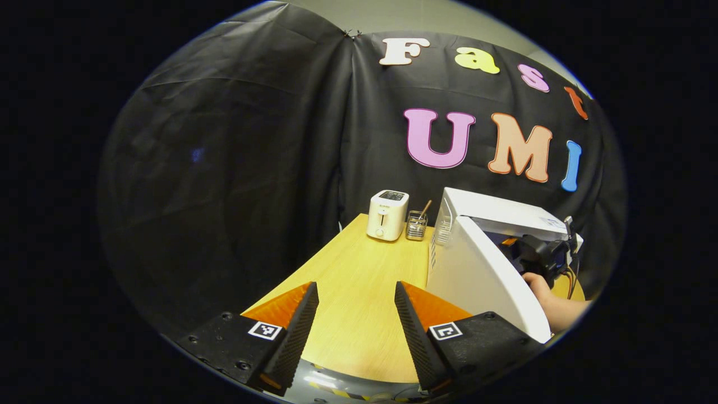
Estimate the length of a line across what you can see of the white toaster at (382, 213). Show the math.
Physical size ≈ 12.7 cm
Edge pixels: (368, 211), (404, 218)
Apparent size = √((404 - 368)² + (218 - 211)²) = 37 px
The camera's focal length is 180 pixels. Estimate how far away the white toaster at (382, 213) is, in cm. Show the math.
Depth = focal length · physical size / apparent size = 180 · 12.7 / 37 = 61.8 cm
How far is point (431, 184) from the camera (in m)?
0.738
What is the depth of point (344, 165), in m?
0.837
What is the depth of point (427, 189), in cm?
75.4
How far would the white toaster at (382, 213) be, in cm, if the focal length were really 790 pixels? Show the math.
Depth = focal length · physical size / apparent size = 790 · 12.7 / 37 = 271.2 cm
